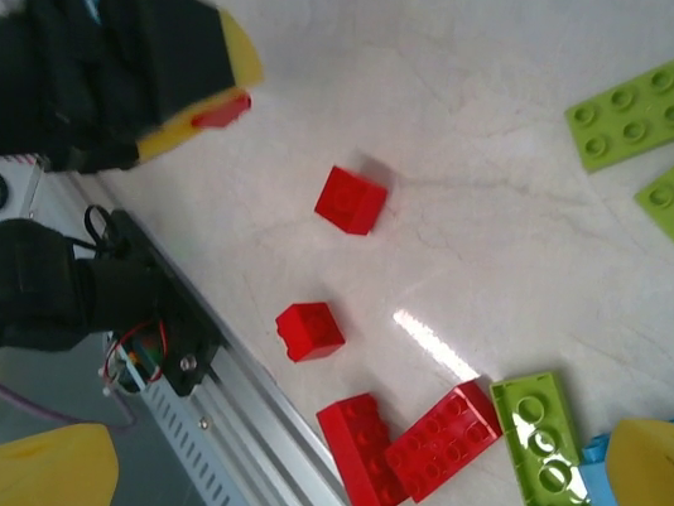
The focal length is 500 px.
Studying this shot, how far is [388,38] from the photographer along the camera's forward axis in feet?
1.012

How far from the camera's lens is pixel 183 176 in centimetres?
43.6

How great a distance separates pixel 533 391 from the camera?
0.234 meters

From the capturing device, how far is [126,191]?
1.625 feet

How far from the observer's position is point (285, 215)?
356mm

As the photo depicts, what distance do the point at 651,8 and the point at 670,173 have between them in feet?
0.259

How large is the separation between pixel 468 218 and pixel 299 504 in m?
0.223

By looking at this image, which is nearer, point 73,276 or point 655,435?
point 655,435

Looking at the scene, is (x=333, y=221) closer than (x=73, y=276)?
Yes

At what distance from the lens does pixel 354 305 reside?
1.031 feet

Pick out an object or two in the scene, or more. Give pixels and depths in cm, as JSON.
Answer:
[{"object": "lime two-stud plate", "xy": [539, 443], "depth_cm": 23.0}]

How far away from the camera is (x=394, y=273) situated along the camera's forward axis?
29.6 cm

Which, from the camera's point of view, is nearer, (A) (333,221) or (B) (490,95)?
(B) (490,95)

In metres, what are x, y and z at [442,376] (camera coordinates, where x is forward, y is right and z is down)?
(0.274, 0.059, 0.069)

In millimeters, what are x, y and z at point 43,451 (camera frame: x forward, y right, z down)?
(79, -47, 31)

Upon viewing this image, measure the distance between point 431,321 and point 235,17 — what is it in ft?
0.962

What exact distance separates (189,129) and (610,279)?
9.01 inches

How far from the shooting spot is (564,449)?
0.732 ft
